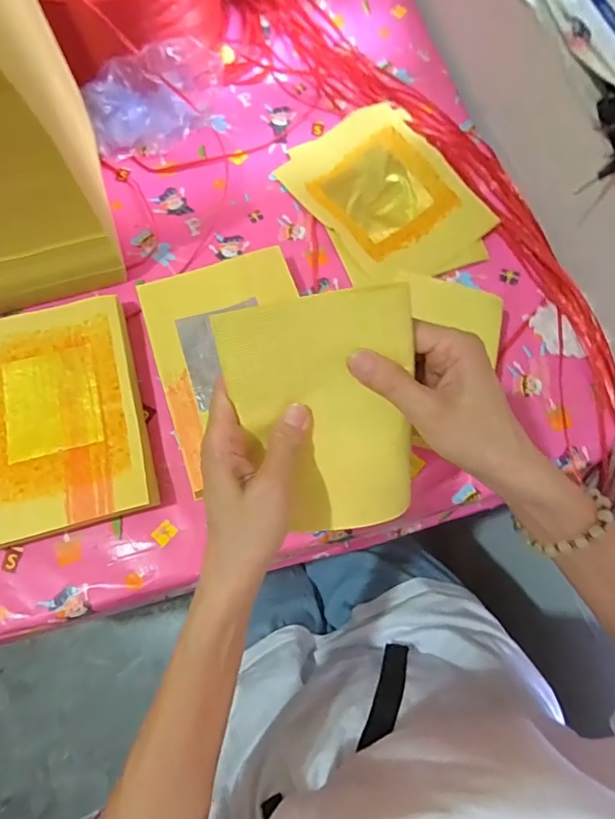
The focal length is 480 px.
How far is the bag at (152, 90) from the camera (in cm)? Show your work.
Endpoints: (87, 111), (223, 70)
Physical size ≈ 17.5 cm
Size in the image = √((223 − 87)² + (111 − 70)²) = 142 px
Distance = focal length × physical size / size in the image = 480 × 17.5 / 142 = 59.2 cm
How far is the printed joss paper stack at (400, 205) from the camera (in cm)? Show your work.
Endpoints: (337, 124), (445, 274)
Physical size ≈ 21.7 cm
Size in the image = √((445 − 337)² + (274 − 124)²) = 185 px
Distance = focal length × physical size / size in the image = 480 × 21.7 / 185 = 56.3 cm
